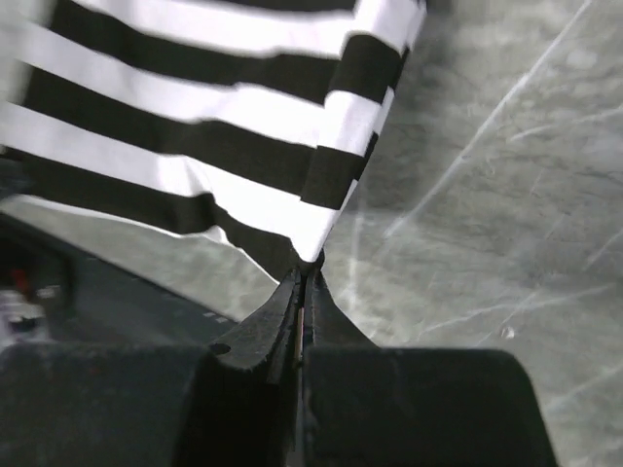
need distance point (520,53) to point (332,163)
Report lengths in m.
Roughly 0.098 meters in a straight line.

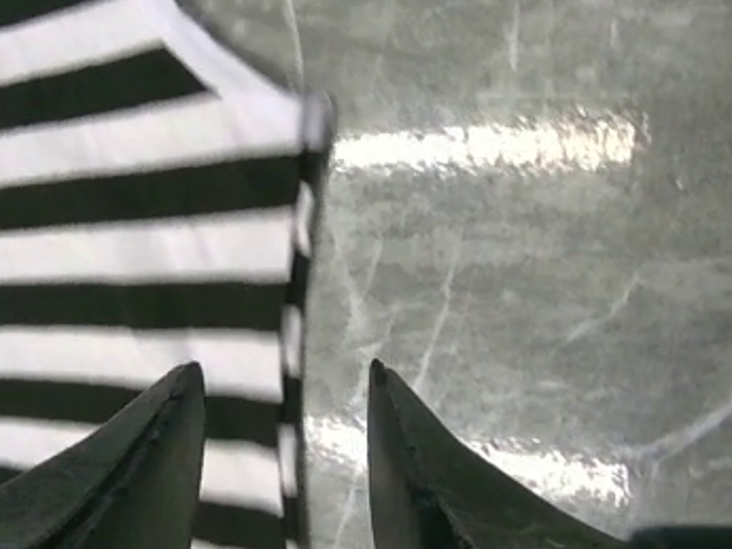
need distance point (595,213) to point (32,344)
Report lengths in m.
Roughly 0.218 meters in a straight line.

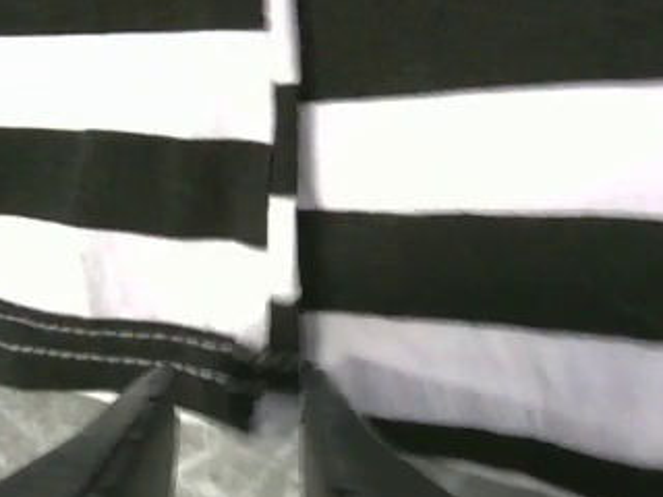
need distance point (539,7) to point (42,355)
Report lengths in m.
Roughly 0.139 meters in a straight line.

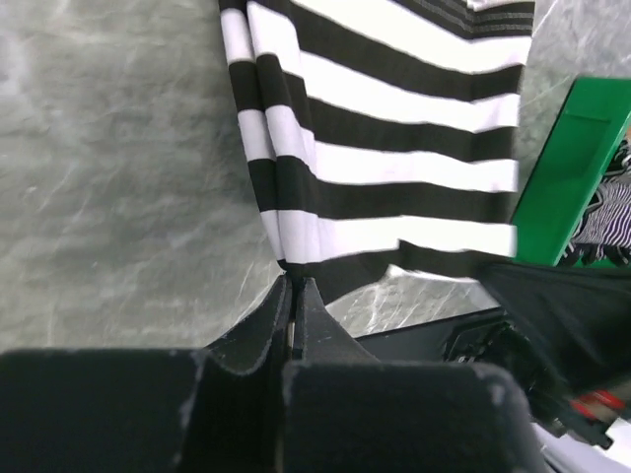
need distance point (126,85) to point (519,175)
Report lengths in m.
Roughly 0.362 meters in a straight line.

